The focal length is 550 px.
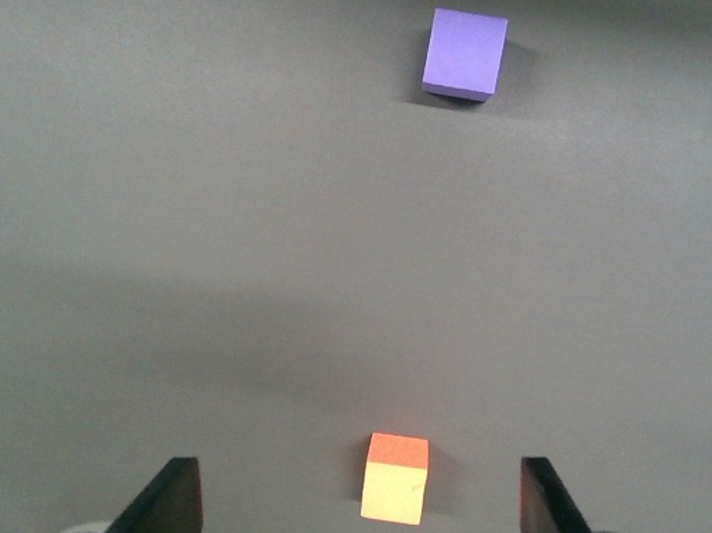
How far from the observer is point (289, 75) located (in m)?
0.531

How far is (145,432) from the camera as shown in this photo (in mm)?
615

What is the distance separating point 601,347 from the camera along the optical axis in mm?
537

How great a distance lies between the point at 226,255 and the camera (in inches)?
22.40

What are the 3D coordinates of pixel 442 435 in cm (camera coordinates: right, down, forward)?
(9.2, 18.0, 57.4)

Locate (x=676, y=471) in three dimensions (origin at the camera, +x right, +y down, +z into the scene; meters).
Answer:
(0.339, 0.217, 0.549)

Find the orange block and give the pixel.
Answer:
(395,480)

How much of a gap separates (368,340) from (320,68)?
27.2 centimetres

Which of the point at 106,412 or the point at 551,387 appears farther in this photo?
the point at 106,412

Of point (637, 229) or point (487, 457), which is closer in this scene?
point (637, 229)

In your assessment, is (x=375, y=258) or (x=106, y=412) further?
(x=106, y=412)

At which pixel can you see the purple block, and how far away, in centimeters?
(467, 51), 46.4 centimeters

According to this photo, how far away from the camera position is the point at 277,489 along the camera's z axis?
609mm

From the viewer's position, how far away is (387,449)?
557 millimetres

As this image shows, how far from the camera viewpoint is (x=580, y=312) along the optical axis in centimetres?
53.4

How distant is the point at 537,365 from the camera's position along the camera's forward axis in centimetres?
54.8

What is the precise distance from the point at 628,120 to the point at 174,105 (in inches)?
17.17

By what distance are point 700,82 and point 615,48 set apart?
84 millimetres

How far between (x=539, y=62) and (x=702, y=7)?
0.150 meters
